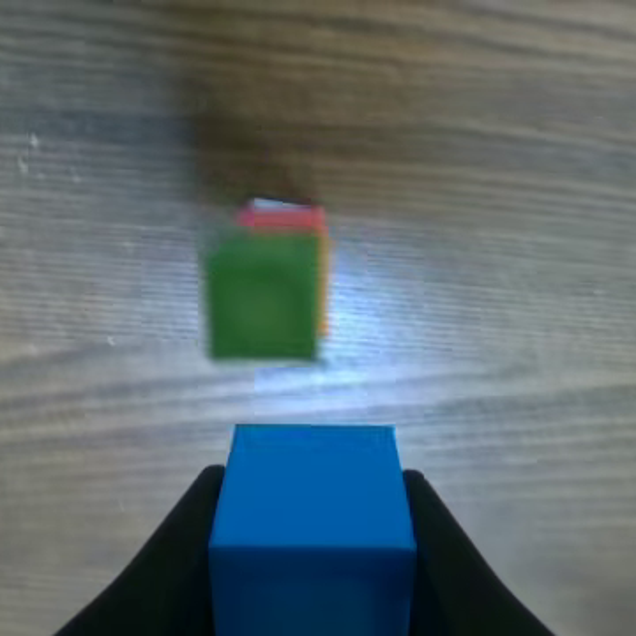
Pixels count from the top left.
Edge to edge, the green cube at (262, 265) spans 2.2cm.
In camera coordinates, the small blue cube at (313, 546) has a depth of 7.3cm.
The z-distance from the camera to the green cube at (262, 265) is 11.5cm.
